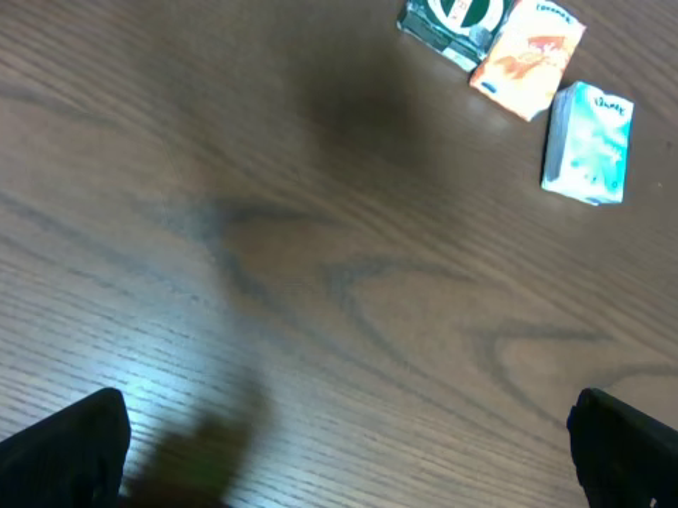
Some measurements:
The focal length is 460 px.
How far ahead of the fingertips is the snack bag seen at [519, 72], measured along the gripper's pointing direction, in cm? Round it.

Close to 25 centimetres.

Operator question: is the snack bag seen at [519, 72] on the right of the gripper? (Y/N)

Y

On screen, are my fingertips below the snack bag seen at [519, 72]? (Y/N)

Y.

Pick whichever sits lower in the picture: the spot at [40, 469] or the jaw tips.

In the picture, the spot at [40, 469] appears lower than the jaw tips.

